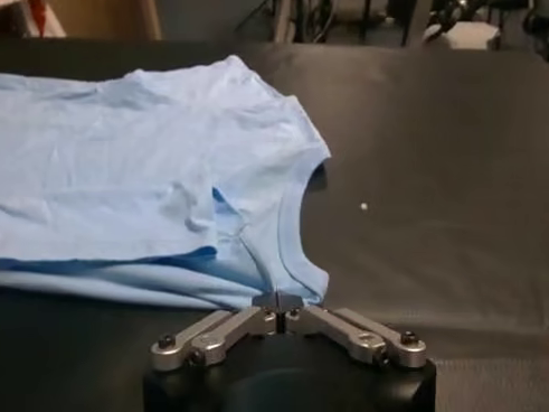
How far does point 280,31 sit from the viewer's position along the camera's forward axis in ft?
7.910

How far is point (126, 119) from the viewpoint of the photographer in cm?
39.3

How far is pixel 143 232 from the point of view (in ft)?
0.864

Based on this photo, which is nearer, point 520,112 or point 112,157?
point 112,157

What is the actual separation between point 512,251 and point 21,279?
0.347 m

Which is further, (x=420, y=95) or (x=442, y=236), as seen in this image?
(x=420, y=95)

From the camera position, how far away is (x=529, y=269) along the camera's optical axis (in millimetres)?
264

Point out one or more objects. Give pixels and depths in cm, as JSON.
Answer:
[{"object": "neckline", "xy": [293, 258], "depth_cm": 26.3}]

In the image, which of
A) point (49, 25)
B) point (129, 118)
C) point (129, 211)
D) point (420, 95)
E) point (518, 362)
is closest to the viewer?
point (518, 362)

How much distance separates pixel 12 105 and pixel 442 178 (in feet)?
1.542

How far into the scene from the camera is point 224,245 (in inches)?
10.42

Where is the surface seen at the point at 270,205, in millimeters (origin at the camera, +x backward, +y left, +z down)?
(-288, 4, 0)

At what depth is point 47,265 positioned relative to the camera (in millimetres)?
240

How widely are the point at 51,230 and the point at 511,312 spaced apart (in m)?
0.321

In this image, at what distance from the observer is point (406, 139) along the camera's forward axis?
38.6 cm

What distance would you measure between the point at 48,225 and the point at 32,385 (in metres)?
0.118

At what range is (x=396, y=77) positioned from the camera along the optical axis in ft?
1.632

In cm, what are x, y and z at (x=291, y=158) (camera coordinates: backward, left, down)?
(-32.8, -1.4, -4.2)
